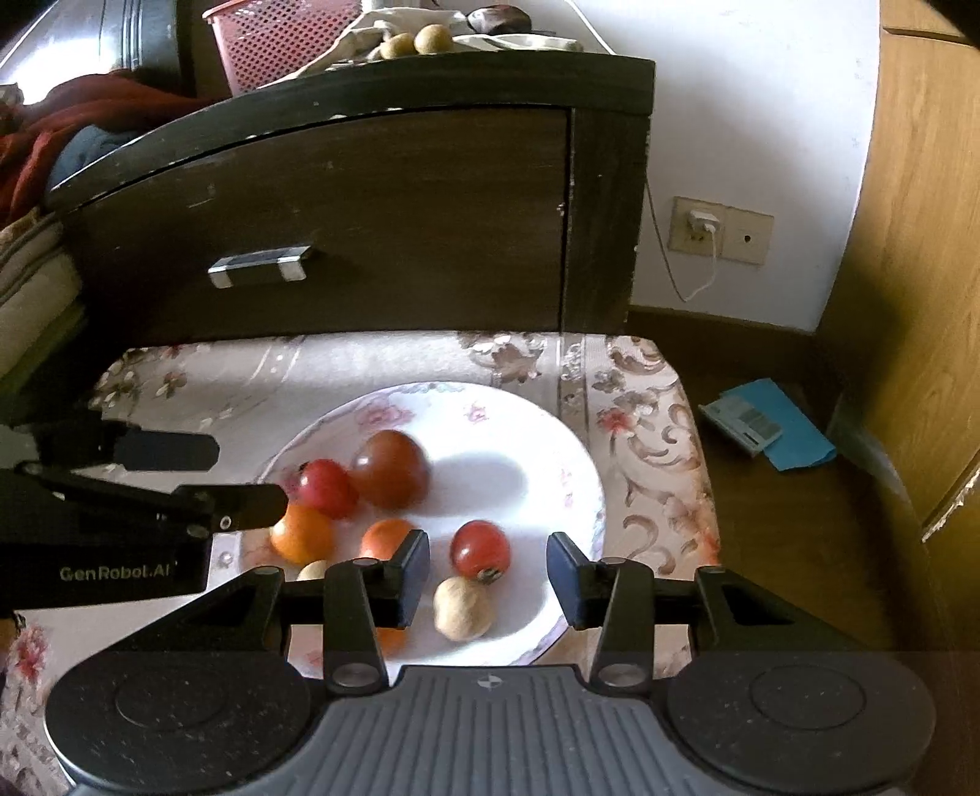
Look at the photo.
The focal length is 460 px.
<question>To pick up the brown round fruit at (389,468), how wide is it across, in centimetres? No need to be exact.</question>
<answer>4 cm</answer>
<question>To pick up the red tomato at (481,548), how wide is it across, in centimetres? No need to be exact.</question>
<answer>3 cm</answer>
<question>How far into the scene is the red tomato at (481,548), counting from the camera, in centimetres? No need to be exact.</question>
<answer>18 cm</answer>
<question>How distant is the brown round fruit at (389,468) from the metal drawer handle at (270,266), in centimetres? No need to be exact.</question>
<answer>18 cm</answer>
<question>If you measured from the camera, would the metal drawer handle or the brown round fruit at (389,468) be closer?</question>
<answer>The brown round fruit</answer>
